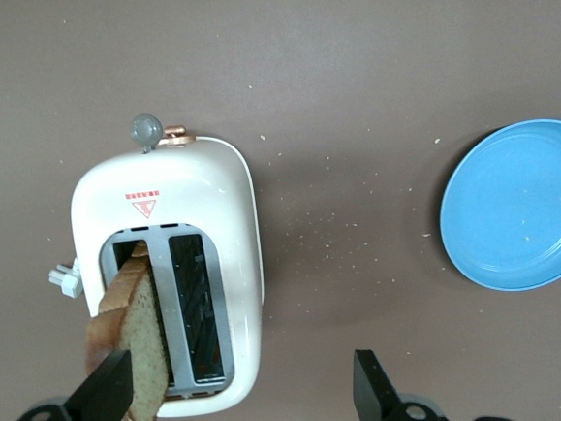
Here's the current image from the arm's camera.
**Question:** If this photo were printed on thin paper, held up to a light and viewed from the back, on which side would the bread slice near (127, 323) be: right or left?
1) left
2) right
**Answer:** 2) right

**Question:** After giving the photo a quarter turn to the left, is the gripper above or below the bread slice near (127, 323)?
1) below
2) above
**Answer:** 2) above

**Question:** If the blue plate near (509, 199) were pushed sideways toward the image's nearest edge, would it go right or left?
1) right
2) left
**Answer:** 1) right

